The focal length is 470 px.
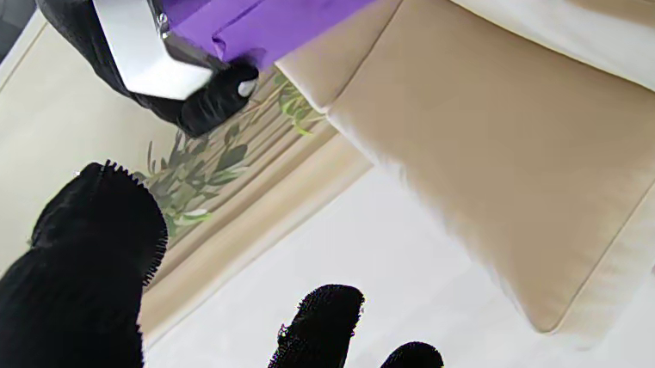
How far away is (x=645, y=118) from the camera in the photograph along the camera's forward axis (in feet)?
1.266

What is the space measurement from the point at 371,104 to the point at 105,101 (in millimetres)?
526

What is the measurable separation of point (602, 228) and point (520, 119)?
12.5 centimetres

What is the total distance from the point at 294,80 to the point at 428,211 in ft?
1.013

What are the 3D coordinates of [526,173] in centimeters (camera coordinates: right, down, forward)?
(18.1, -0.9, 42.6)

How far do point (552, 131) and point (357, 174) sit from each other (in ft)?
0.748

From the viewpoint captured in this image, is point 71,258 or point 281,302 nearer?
point 71,258

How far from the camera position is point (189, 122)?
261mm

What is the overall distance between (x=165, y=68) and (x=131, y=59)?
0.75 inches

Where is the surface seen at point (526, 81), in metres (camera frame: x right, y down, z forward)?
(0.194, -0.099, 0.463)

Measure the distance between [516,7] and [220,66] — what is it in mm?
381

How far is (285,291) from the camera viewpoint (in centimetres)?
56.4

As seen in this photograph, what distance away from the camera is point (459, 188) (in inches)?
17.89

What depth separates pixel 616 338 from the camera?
0.349m

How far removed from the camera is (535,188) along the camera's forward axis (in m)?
0.417

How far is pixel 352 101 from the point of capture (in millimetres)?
598

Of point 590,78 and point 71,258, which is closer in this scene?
point 71,258

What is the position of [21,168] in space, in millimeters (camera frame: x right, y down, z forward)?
(-575, -28, 898)

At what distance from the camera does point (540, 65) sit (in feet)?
1.510

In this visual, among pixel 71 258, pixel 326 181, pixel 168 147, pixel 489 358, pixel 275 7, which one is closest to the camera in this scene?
pixel 71 258

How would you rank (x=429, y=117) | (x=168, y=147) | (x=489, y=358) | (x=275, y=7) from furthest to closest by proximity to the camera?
(x=168, y=147) > (x=429, y=117) > (x=489, y=358) > (x=275, y=7)

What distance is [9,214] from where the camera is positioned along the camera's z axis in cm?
85.9
